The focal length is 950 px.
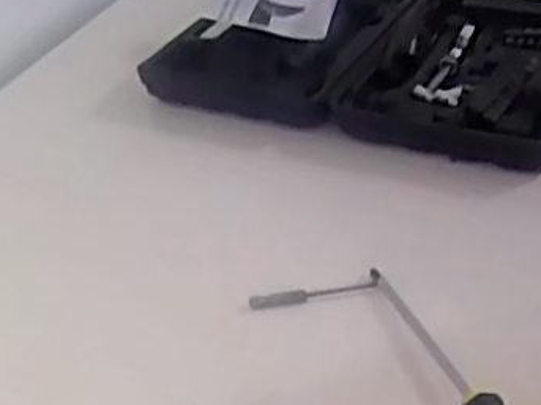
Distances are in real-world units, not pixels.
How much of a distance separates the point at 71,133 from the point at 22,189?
3.62 inches

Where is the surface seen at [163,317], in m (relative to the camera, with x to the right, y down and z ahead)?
(-0.062, 0.067, 0.554)

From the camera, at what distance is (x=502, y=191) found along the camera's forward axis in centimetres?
59.7

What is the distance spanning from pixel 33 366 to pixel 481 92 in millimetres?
349

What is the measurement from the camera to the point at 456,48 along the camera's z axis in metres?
0.713

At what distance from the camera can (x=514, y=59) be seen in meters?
0.677

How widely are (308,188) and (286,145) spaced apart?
0.053m

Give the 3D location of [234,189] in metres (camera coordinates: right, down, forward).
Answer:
(-0.024, -0.009, 0.642)

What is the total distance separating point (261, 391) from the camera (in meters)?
0.495

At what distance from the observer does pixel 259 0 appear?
75.5 centimetres

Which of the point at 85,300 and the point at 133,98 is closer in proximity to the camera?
the point at 85,300

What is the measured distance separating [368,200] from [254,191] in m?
0.079

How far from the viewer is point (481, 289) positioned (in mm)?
578

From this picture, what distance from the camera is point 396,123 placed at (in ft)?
2.046

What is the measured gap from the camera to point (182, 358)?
51.2 centimetres

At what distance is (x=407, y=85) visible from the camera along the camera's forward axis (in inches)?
26.45

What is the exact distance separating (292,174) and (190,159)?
0.271ft

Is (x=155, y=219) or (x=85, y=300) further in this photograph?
(x=155, y=219)

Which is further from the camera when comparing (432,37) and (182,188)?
(432,37)

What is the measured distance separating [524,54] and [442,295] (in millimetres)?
205

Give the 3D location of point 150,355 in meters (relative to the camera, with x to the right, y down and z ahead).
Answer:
(-0.065, 0.083, 0.516)

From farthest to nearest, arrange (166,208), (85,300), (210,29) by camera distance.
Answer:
(210,29) → (166,208) → (85,300)

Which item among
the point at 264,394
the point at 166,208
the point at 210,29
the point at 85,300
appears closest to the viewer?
the point at 264,394
